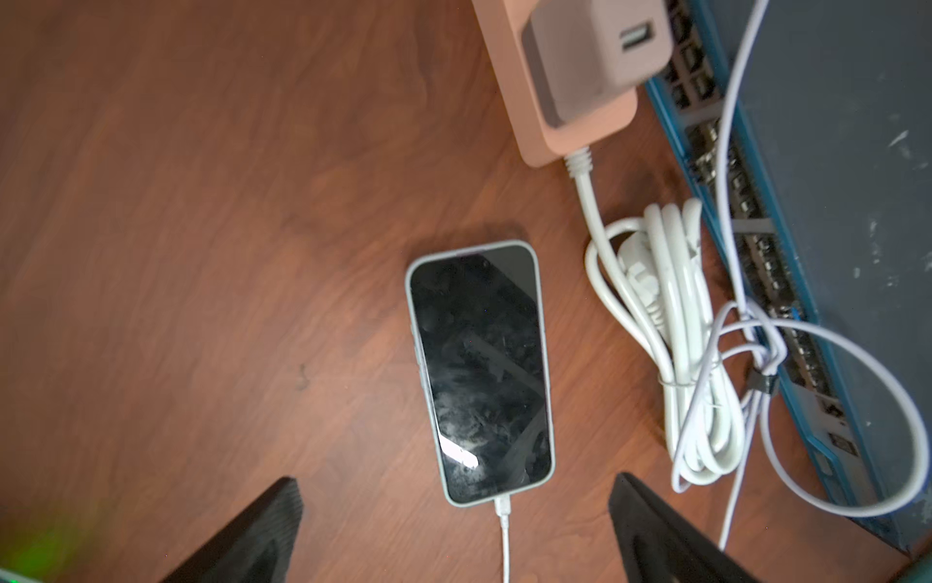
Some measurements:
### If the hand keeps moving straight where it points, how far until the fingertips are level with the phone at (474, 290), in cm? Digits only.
10.3

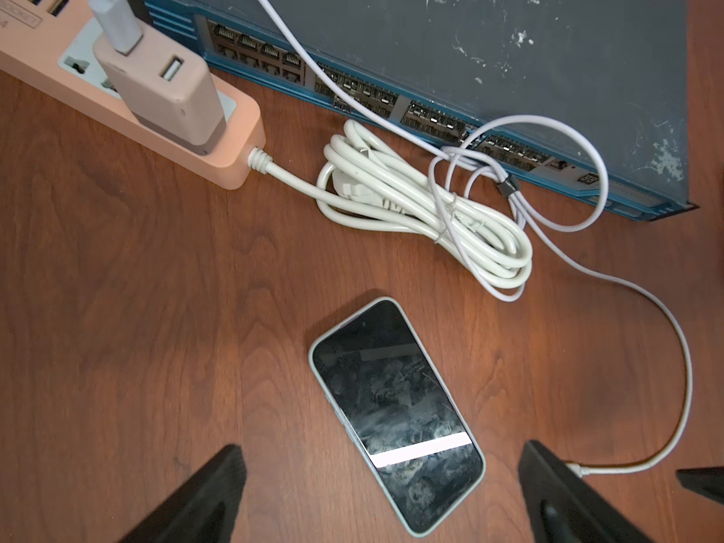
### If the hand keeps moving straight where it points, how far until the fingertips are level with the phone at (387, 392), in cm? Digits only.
9.4

